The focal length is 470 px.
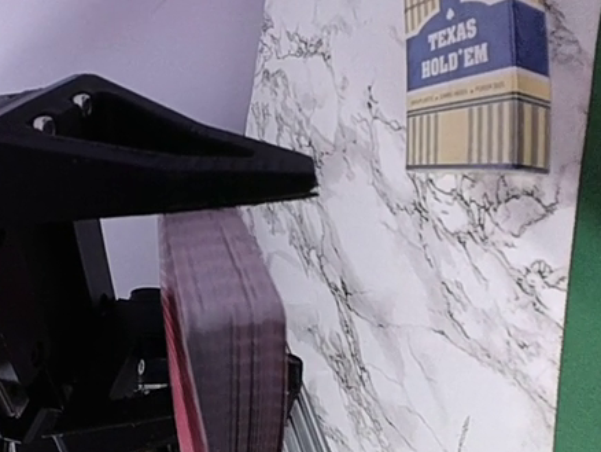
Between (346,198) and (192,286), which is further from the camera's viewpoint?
(346,198)

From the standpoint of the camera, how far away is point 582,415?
12.7cm

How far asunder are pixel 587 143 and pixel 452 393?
0.392ft

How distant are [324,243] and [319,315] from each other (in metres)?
0.051

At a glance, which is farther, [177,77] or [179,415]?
[177,77]

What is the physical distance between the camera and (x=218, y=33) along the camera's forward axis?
494mm

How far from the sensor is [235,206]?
10.2 centimetres

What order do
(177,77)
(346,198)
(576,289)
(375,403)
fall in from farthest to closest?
(177,77) > (346,198) > (375,403) > (576,289)

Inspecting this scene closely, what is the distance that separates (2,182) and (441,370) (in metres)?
0.189

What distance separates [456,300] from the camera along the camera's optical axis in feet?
0.643

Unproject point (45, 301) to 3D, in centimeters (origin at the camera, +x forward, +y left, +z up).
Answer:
(12.1, 7.3, -2.1)

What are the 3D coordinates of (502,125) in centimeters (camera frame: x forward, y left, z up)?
(14.5, -6.7, 3.3)

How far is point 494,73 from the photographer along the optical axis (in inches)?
5.80

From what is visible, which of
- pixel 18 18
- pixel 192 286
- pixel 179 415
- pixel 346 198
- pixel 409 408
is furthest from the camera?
pixel 18 18

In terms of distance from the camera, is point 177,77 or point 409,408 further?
point 177,77

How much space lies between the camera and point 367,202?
27.1 centimetres

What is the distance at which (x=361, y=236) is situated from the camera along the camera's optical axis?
0.277m

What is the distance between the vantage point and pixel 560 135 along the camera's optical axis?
0.471ft

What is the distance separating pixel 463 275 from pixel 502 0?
11.0 centimetres

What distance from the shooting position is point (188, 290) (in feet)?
0.240

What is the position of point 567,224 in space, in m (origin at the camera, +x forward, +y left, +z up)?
(0.142, -0.090, 0.001)

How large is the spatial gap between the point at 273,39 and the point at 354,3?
165 millimetres

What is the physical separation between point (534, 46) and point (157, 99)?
457 millimetres
